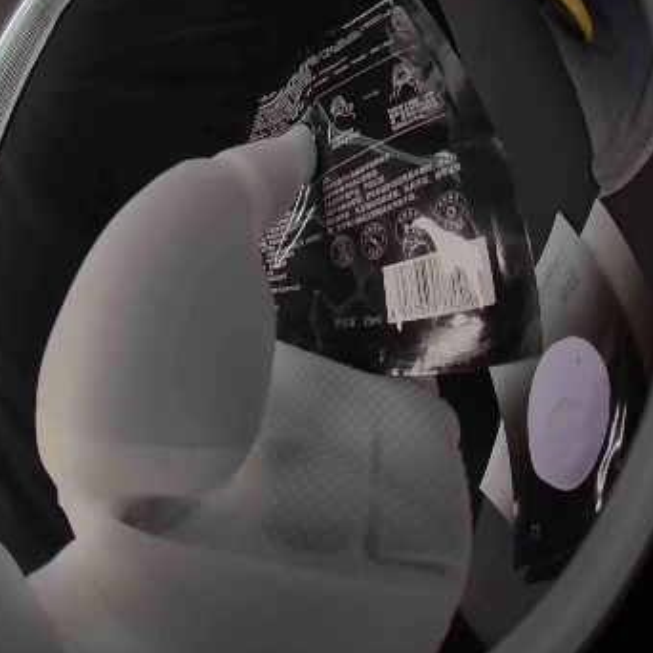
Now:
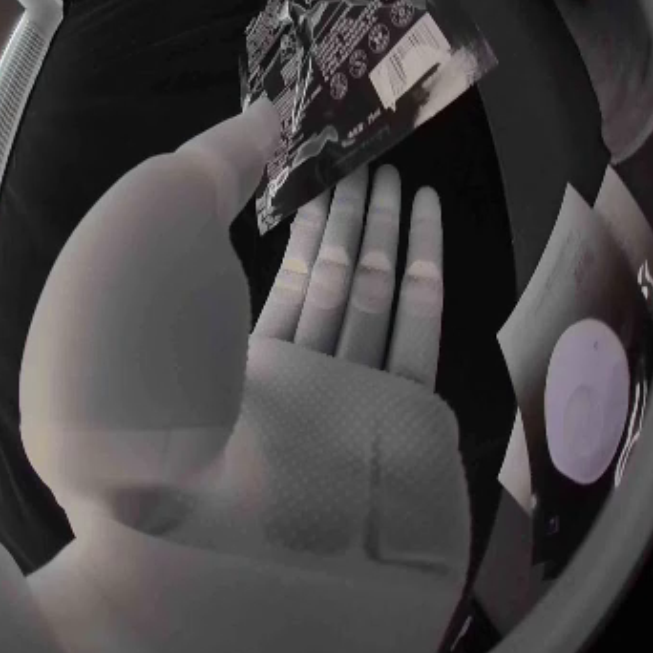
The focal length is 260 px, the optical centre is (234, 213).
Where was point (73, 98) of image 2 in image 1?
[75, 79]
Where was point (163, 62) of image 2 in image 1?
[168, 54]
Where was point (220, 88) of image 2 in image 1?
[220, 88]
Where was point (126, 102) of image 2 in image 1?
[129, 89]
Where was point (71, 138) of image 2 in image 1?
[70, 119]
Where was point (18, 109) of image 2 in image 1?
[18, 83]
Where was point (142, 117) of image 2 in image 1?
[143, 106]
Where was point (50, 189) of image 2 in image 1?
[45, 168]
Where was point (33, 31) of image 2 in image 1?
[40, 6]
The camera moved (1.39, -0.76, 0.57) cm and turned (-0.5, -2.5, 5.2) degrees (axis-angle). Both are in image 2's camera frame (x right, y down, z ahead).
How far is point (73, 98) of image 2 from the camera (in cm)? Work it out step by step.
Same point in image 1: (75, 79)
Lens distortion: too large to triangulate
Estimated depth ≈ 92.6 cm
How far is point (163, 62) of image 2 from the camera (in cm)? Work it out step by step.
Same point in image 1: (168, 54)
Lens distortion: too large to triangulate
Estimated depth ≈ 78.2 cm
